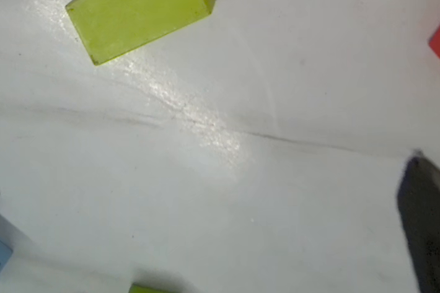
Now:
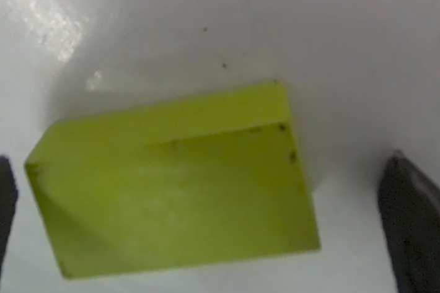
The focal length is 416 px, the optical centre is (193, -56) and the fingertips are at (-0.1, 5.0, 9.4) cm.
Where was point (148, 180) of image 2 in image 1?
out of view
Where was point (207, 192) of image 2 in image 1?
out of view
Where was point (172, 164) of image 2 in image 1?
out of view
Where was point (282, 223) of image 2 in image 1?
[188, 3]
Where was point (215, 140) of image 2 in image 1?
out of view
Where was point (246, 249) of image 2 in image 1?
[176, 24]
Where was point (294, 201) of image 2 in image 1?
out of view
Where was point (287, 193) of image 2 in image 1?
out of view
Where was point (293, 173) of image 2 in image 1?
out of view
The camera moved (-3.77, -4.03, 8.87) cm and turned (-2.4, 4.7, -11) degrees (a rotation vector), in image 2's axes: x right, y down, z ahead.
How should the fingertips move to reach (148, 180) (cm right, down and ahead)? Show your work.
Same point in image 1: out of view, so can't triangulate
Estimated depth ≈ 8.9 cm
Right of the camera ≈ -1.0 cm
Down from the camera ≈ 4.8 cm
Offset = (right, down, depth) - fingertips = (-1.0, 4.8, 8.9) - (-0.1, 5.0, 9.4) = (-0.9, -0.2, -0.5) cm
If I closed now, would that point be between the fingertips? yes
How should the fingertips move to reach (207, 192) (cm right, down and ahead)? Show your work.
Same point in image 1: out of view, so can't triangulate
Estimated depth ≈ 8.8 cm
Right of the camera ≈ 0.3 cm
Down from the camera ≈ 5.0 cm
Offset = (right, down, depth) - fingertips = (0.3, 5.0, 8.8) - (-0.1, 5.0, 9.4) = (0.4, 0.0, -0.6) cm
If I closed now, would that point be between the fingertips? yes
